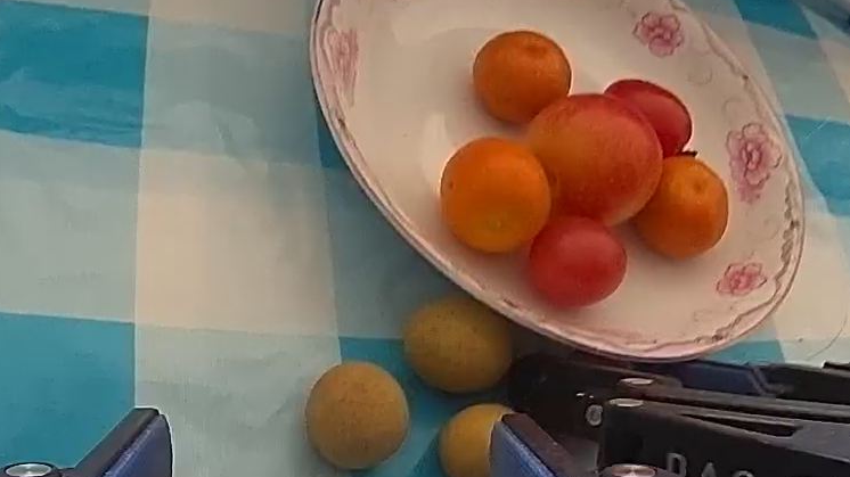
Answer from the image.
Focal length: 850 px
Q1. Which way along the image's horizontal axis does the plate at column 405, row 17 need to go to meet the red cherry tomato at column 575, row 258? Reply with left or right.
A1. right

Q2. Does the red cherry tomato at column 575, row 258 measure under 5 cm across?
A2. yes

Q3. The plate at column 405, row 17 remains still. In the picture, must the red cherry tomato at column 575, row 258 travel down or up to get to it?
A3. up

